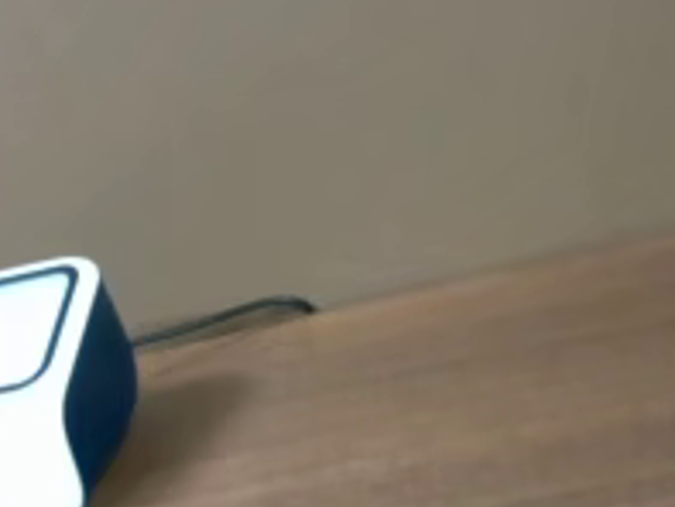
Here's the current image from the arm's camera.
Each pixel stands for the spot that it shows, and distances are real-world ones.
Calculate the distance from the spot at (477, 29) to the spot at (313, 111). About 0.098 m
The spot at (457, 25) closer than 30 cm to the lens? No
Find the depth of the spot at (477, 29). About 0.578 m
